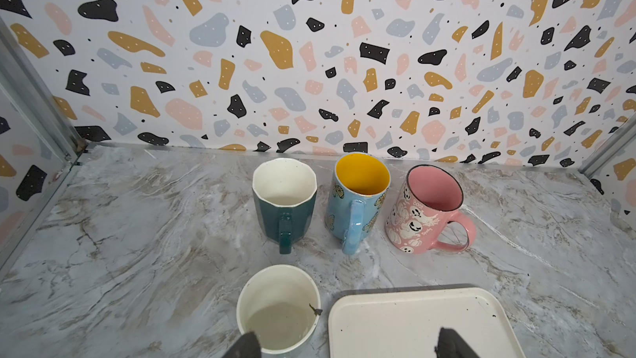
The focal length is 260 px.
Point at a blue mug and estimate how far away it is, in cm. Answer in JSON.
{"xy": [361, 178], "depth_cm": 42.8}
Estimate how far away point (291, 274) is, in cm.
29.0
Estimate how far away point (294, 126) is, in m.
0.54
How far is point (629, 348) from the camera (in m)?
0.42
